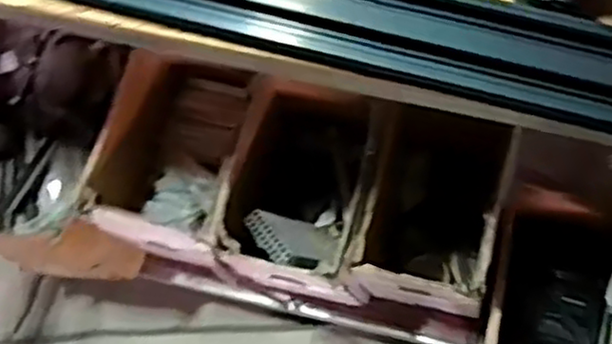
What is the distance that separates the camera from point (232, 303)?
5.037ft

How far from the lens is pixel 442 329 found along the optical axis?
4.213 ft

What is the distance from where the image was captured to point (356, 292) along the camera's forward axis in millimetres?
1266

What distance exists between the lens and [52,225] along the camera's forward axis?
126.4 centimetres

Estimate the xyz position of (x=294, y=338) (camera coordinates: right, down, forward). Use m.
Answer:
(-0.018, 0.340, 1.484)

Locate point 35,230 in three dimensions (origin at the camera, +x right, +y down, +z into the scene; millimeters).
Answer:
(-428, 98, 1281)

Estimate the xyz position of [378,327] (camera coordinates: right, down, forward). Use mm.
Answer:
(141, 297, 1365)

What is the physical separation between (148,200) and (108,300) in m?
0.429

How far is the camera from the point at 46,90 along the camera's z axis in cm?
137.0

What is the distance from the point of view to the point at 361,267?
108.5 centimetres

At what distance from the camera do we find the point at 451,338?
1274mm

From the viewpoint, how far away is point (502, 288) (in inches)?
43.10

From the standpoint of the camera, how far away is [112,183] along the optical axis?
117.8 centimetres

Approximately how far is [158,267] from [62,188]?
0.231 metres

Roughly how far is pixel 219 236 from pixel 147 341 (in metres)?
0.597

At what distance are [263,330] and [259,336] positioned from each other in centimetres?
2.0
